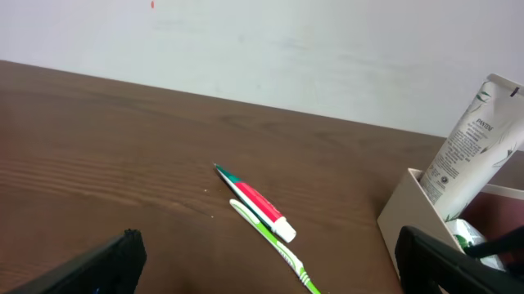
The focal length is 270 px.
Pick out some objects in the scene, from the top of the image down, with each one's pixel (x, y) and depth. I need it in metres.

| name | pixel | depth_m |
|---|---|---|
| white Pantene tube | [490, 130] | 0.244 |
| red toothpaste tube | [256, 202] | 0.323 |
| white box | [408, 205] | 0.297 |
| green toothbrush | [295, 263] | 0.274 |

